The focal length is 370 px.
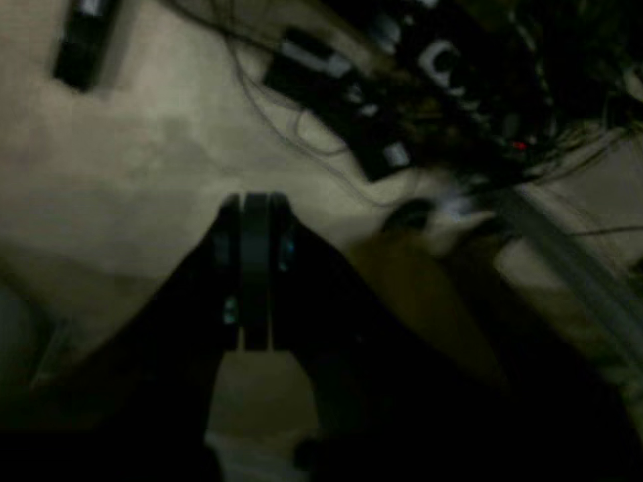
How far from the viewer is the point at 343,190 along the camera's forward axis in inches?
36.63

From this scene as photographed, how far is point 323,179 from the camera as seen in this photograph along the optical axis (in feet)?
2.971

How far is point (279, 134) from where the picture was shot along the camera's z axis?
82.3cm

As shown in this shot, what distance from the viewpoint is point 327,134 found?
83.8cm

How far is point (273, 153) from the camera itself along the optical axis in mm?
848
